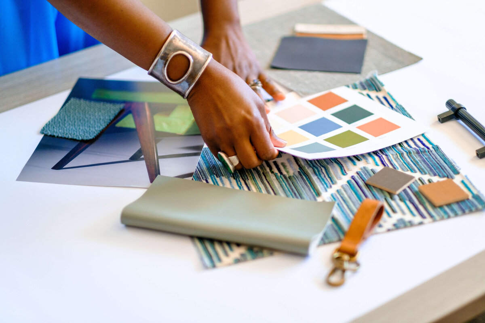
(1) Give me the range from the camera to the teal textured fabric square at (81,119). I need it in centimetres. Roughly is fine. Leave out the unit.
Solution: 90
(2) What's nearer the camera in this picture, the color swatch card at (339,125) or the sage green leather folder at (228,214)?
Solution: sage green leather folder
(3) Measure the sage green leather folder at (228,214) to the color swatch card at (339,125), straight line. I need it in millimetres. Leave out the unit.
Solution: 215
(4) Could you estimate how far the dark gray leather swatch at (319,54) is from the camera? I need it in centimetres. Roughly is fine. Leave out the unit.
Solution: 101
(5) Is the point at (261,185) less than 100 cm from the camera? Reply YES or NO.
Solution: YES
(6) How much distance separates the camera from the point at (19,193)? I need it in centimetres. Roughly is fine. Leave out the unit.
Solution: 78
